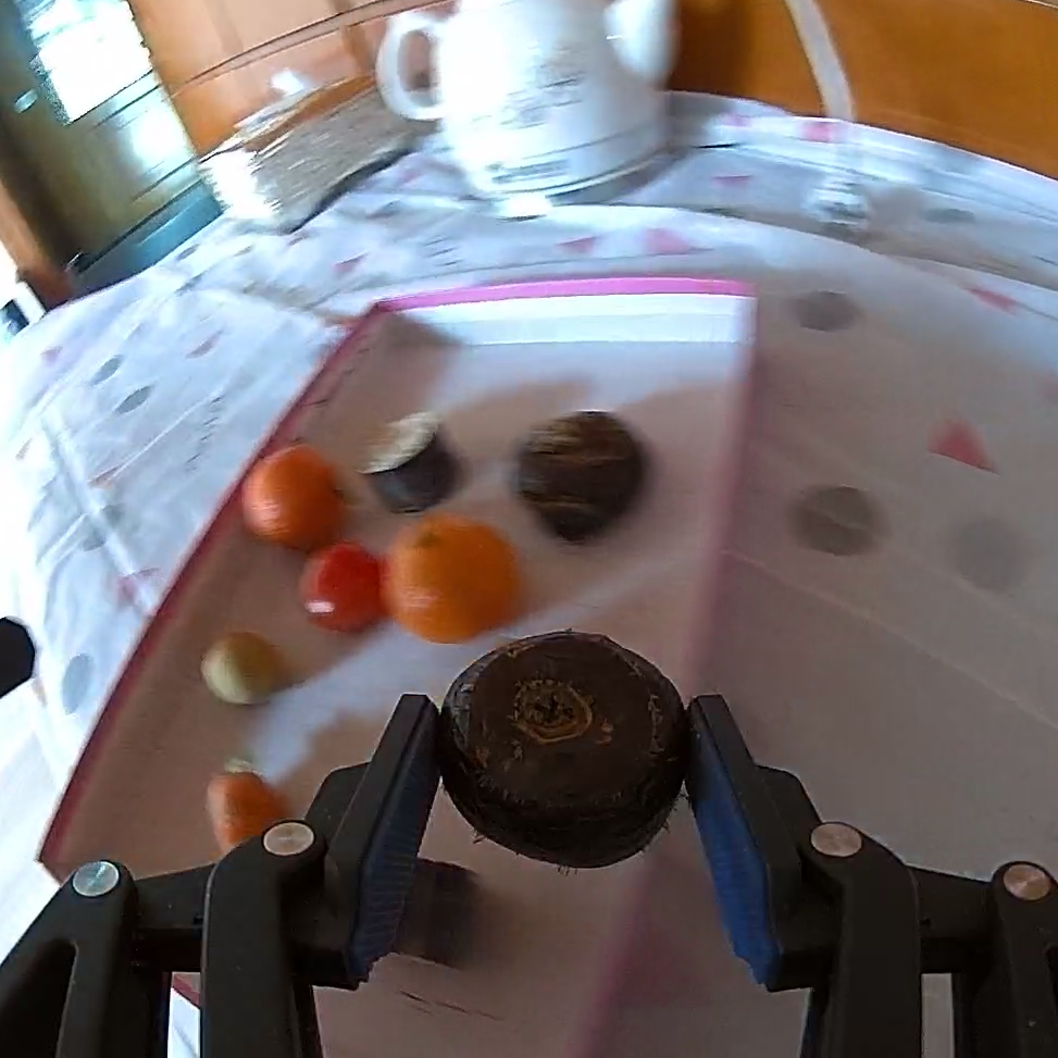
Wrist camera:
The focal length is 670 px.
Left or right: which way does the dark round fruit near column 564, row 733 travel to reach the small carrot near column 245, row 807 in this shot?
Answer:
left
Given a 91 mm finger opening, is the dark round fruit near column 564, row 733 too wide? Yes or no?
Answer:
no
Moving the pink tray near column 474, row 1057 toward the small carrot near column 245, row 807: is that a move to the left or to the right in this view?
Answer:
left
